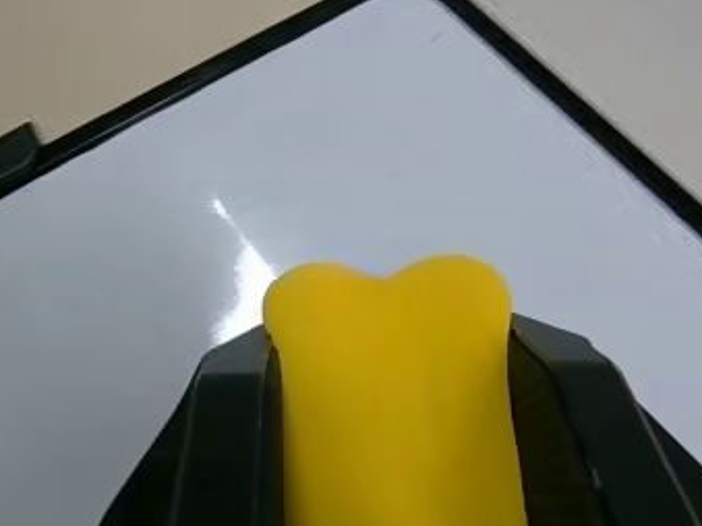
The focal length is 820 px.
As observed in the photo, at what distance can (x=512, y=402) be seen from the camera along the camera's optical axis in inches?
3.66

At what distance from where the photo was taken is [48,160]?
0.134m

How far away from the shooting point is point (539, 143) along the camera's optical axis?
5.33 inches

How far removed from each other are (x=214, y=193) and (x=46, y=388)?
4.1 cm

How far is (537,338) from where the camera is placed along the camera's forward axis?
9.4 centimetres

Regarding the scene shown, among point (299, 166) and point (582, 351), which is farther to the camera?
point (299, 166)

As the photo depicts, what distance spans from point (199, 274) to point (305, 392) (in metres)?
0.040

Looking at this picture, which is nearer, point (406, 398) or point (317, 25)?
point (406, 398)

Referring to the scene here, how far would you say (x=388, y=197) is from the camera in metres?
0.132

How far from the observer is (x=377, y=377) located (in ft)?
0.306

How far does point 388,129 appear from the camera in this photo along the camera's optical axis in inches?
5.45

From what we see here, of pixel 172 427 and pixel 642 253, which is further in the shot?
pixel 642 253

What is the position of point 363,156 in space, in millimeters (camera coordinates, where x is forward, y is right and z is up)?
(136, 2, 18)

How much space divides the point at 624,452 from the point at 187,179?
86 millimetres

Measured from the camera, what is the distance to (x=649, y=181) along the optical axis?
0.429 ft

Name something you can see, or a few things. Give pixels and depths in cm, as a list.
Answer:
- eraser (404, 487): 8.7 cm

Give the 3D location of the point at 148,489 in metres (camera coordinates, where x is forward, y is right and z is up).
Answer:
(0.069, -0.017, -0.020)

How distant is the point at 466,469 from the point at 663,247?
0.055 m
